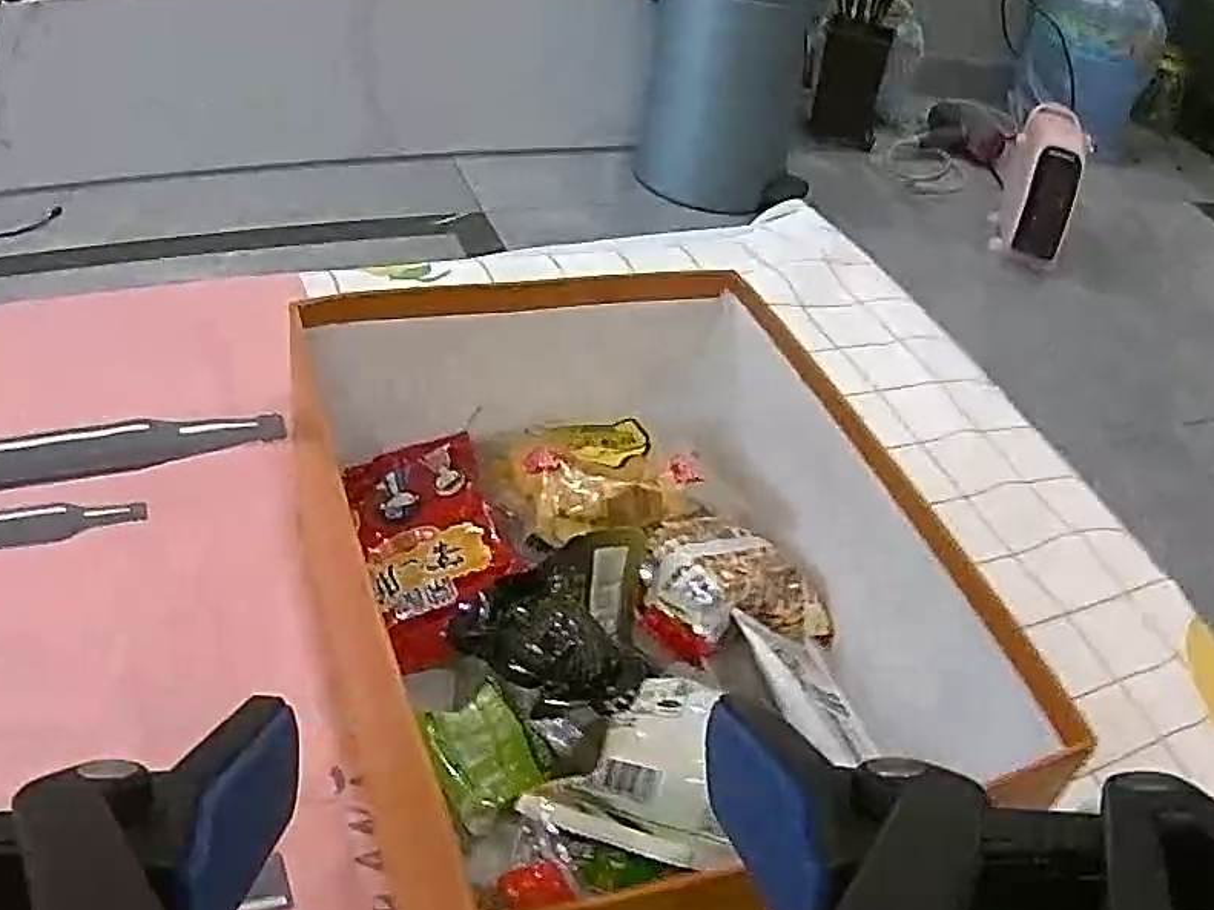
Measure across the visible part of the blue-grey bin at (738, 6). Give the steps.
Physical span: about 22.2 cm
Edges: (651, 67), (800, 79)
Span in pixels = sqrt((800 - 651)^2 + (79 - 67)^2) = 149 px
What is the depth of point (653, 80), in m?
1.656
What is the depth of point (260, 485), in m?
0.547
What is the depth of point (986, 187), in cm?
190.4
